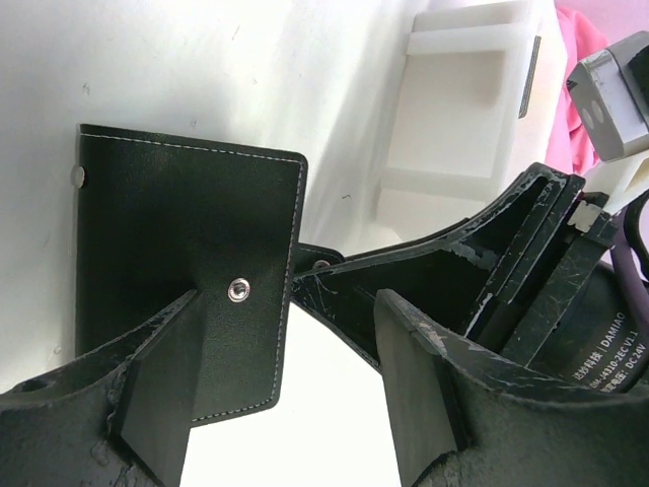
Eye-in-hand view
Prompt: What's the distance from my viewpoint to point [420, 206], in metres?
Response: The camera is 0.286 m from point [420, 206].

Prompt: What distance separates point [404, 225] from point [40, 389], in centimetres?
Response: It comes to 25.3 cm.

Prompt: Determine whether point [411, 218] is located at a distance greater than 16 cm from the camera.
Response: Yes

